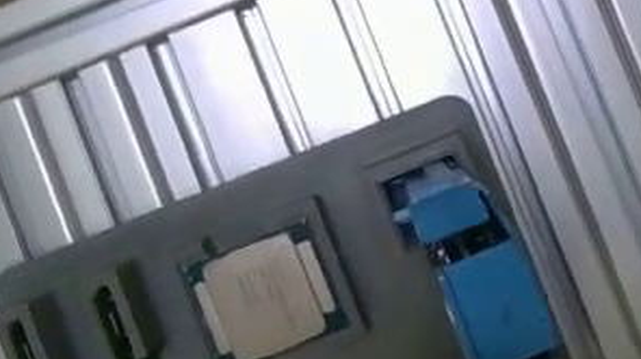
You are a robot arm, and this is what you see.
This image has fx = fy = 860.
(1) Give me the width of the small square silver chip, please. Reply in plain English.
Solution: Approximately 48 mm.
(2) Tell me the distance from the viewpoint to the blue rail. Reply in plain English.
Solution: About 187 mm.
